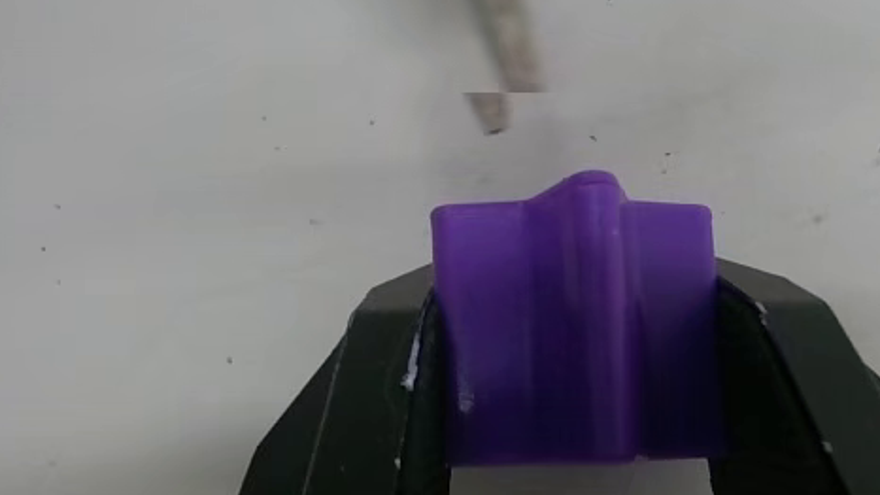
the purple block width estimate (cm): 3
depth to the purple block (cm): 8
